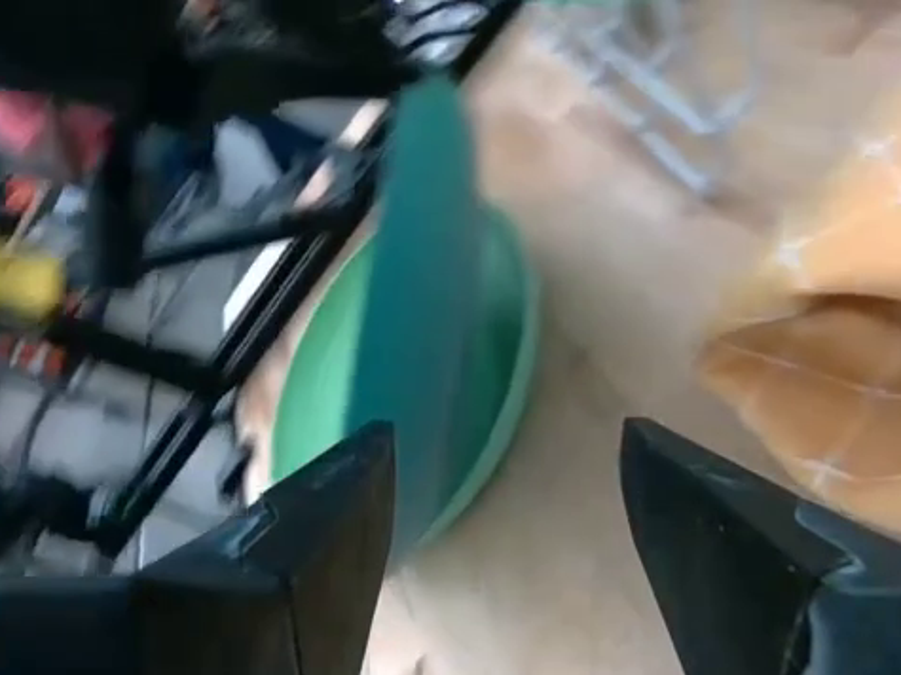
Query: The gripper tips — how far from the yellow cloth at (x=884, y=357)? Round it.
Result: The fingertips are 17 cm from the yellow cloth at (x=884, y=357).
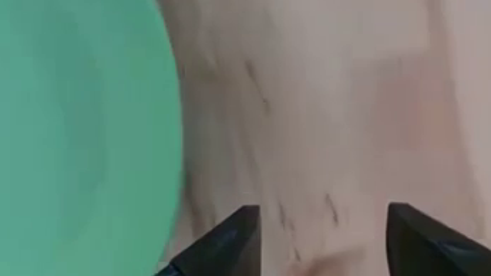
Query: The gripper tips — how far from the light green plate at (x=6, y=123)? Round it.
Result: The fingertips are 17 cm from the light green plate at (x=6, y=123).
